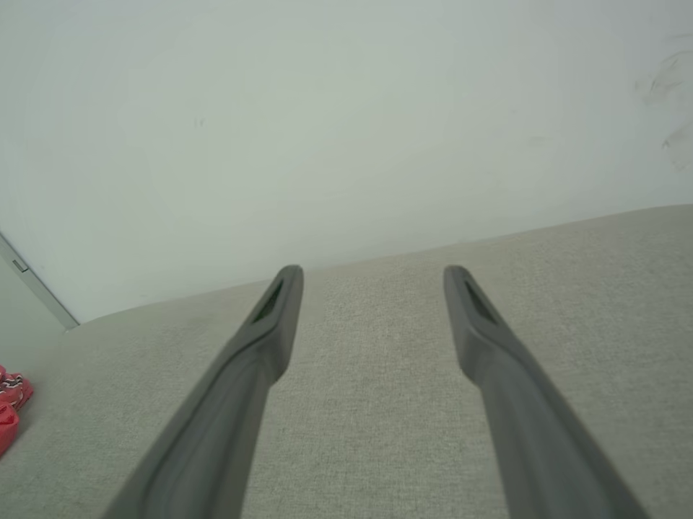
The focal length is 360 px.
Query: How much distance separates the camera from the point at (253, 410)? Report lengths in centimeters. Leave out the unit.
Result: 7.5
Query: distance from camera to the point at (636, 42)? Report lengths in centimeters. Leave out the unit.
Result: 44.8
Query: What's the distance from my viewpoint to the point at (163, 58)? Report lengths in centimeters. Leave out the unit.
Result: 59.4
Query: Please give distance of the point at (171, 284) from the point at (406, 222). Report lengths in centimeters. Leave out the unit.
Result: 57.4
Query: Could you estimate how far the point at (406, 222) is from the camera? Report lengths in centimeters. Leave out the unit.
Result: 65.6
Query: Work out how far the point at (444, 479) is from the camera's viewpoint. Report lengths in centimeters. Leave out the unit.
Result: 21.7
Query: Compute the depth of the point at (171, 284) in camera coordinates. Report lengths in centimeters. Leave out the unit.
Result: 84.9
